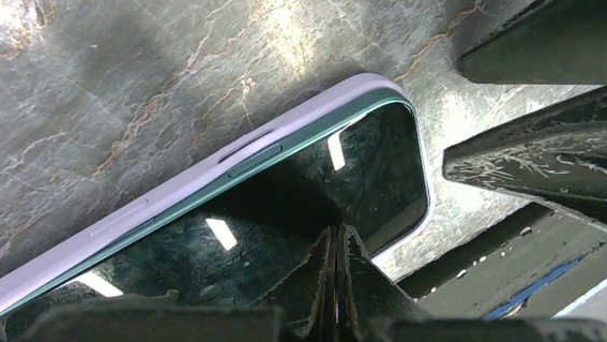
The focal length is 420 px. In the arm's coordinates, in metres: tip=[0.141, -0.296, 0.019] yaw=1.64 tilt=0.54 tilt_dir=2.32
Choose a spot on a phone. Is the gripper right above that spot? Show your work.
Phone: at (224, 229)
Going straight down, the gripper lands at: (320, 214)
Gap right in the picture: about -0.037 m
Gap up in the picture: about 0.014 m (measured parallel to the ground, though from here the point appears below the landing spot)
Picture right, in the arm's axes = (cos(yaw), sin(yaw)) = (cos(1.64), sin(1.64)) = (-0.069, 0.998)
Picture up, in the arm's axes = (-sin(yaw), cos(yaw)) = (-0.998, -0.069)
Move = gap right * picture right + gap up * picture up = -0.037 * (-0.069, 0.998) + 0.014 * (-0.998, -0.069) = (-0.011, -0.038) m
New position = tip + move = (0.141, -0.296) + (-0.011, -0.038) = (0.130, -0.334) m
Length of the move = sqrt((-0.011)^2 + (-0.038)^2) = 0.040 m
Lined up (within 0.02 m)? 0.040 >= 0.02, so no
